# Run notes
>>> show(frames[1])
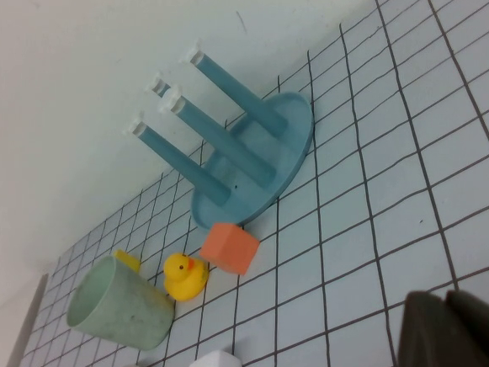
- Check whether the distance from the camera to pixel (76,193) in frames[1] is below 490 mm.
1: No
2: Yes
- 1
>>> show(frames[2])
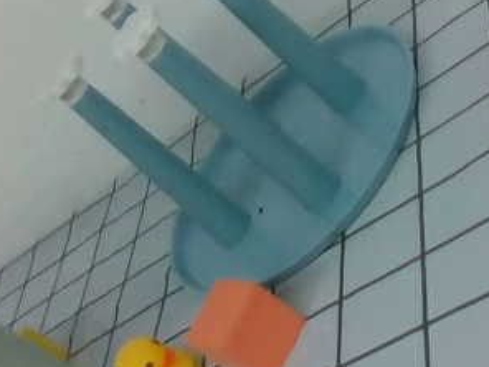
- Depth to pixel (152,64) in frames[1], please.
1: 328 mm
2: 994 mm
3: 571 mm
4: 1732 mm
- 3
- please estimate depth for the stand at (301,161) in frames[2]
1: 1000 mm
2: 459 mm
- 2
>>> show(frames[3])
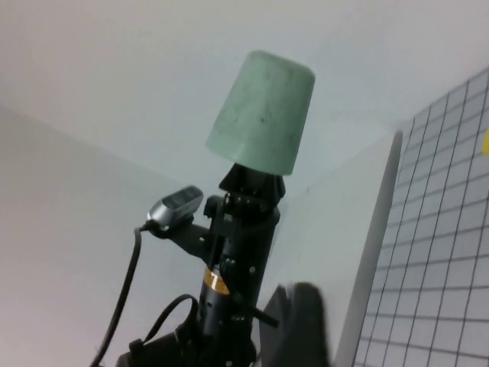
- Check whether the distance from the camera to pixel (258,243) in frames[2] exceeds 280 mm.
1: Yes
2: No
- 1
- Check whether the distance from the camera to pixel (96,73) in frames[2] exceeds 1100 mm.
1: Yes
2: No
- 2
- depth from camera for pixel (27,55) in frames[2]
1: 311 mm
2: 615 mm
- 2
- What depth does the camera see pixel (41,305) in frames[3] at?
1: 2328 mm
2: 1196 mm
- 2
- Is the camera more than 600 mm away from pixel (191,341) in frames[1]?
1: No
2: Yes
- 1
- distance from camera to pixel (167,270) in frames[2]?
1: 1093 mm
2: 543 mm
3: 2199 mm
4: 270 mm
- 2
